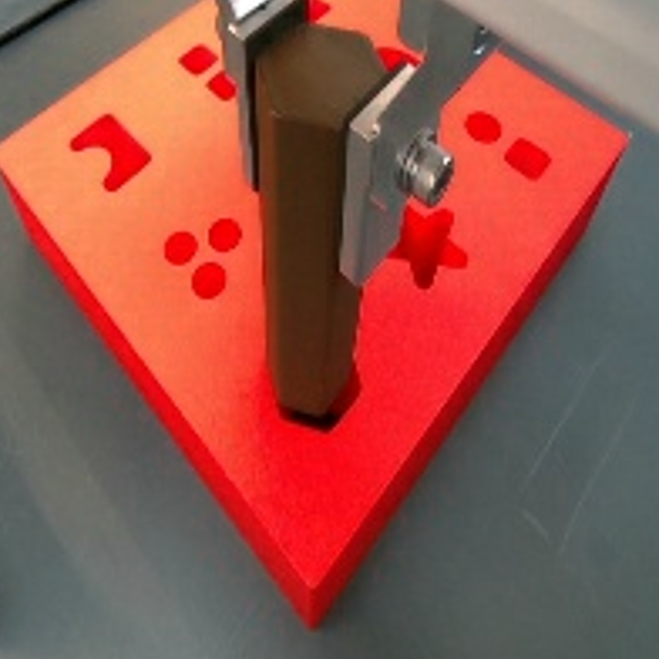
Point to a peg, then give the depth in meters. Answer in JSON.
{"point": [311, 220], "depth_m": 0.137}
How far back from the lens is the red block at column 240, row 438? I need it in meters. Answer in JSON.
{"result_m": 0.190}
